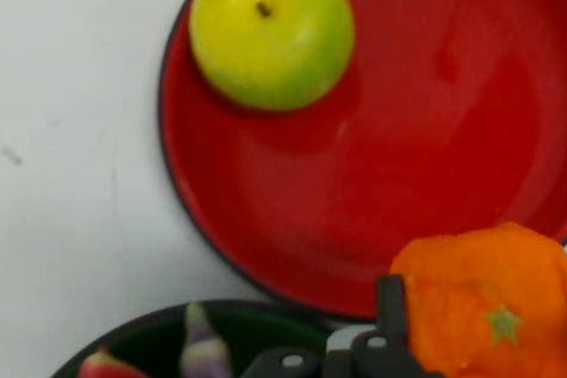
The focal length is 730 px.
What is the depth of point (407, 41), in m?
0.410
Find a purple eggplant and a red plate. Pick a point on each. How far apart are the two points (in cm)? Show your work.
Purple eggplant: at (206, 360), depth ≈ 33.7 cm
Red plate: at (471, 117), depth ≈ 39.9 cm
Difference across the image ≈ 17.8 cm
Depth difference = 39.9 - 33.7 = 6.2 cm
Total distance = sqrt(difference across the image^2 + depth difference^2) = sqrt(17.8^2 + 6.2^2) = 18.8 cm
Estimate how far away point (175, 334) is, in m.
0.356
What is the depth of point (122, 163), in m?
0.403
